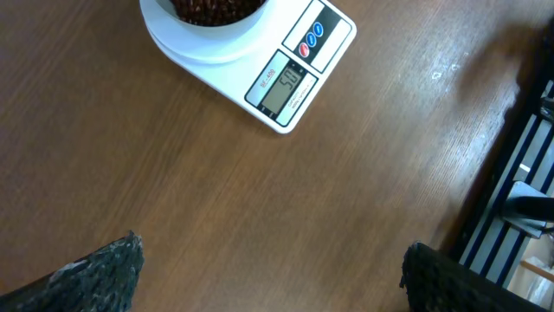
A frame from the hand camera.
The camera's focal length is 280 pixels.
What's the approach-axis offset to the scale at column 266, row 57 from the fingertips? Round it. Something like 0.25 m.
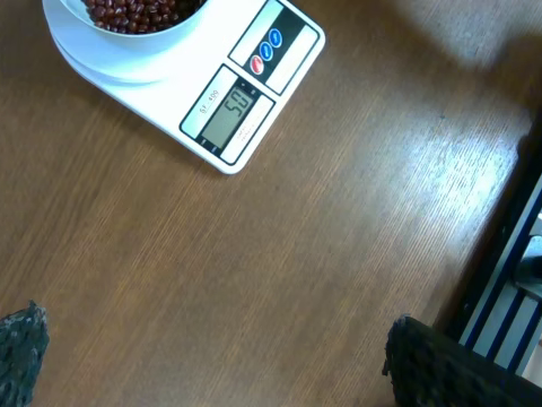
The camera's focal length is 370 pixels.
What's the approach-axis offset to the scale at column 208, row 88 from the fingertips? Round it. Something like 0.24 m.
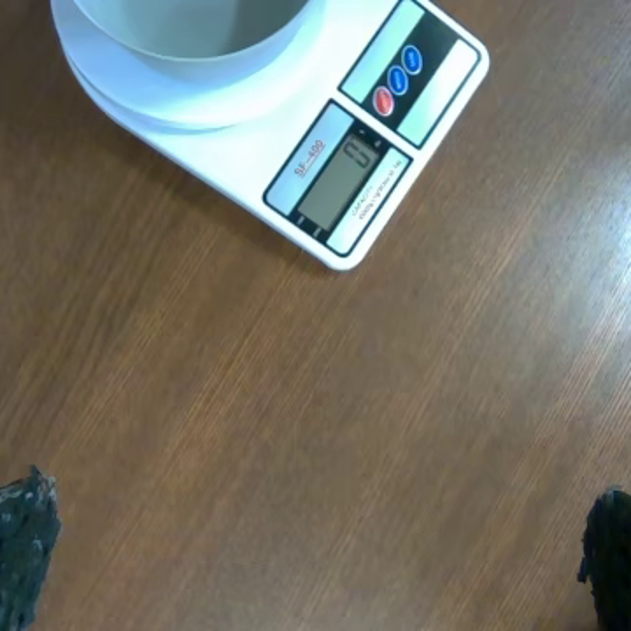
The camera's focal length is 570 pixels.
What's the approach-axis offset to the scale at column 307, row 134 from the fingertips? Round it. Something like 0.25 m.
